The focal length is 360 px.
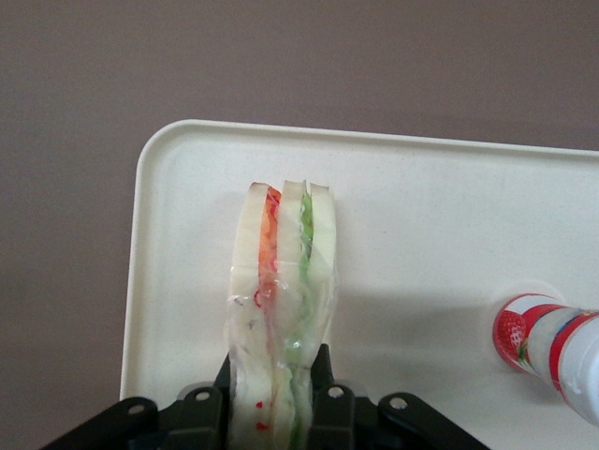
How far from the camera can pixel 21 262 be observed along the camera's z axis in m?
0.234

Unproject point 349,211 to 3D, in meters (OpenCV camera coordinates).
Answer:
(0.030, -0.012, 0.233)

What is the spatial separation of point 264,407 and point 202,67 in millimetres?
208

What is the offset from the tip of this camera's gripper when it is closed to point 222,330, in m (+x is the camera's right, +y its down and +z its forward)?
(-0.039, 0.011, 0.067)

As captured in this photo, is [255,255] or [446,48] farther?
[446,48]

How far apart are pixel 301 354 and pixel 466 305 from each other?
5.64 inches

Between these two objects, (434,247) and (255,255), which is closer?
(255,255)

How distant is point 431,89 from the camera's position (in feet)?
0.777

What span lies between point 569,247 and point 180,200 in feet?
0.833

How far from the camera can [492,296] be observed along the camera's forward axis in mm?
234

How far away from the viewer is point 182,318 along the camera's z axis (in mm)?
230

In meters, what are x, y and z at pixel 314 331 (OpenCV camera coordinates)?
(0.005, 0.041, 0.147)

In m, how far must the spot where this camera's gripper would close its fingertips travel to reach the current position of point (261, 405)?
0.040

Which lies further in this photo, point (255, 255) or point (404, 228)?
point (404, 228)

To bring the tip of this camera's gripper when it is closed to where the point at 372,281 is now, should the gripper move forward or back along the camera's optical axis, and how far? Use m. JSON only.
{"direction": "forward", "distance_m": 0.069}

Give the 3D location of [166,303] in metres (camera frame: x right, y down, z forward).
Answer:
(-0.086, 0.046, 0.230)

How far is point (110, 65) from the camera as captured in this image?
23.5 centimetres

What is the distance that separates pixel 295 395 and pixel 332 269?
0.060m

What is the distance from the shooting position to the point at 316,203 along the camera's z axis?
0.193 m

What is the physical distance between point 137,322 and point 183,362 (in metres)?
0.038

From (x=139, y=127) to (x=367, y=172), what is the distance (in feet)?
0.494

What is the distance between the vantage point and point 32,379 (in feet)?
0.766

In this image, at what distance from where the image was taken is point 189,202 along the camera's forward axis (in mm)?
230

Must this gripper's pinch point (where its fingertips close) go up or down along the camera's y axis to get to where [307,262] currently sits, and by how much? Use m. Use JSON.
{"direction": "up", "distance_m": 0.038}

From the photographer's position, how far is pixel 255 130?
0.227 m
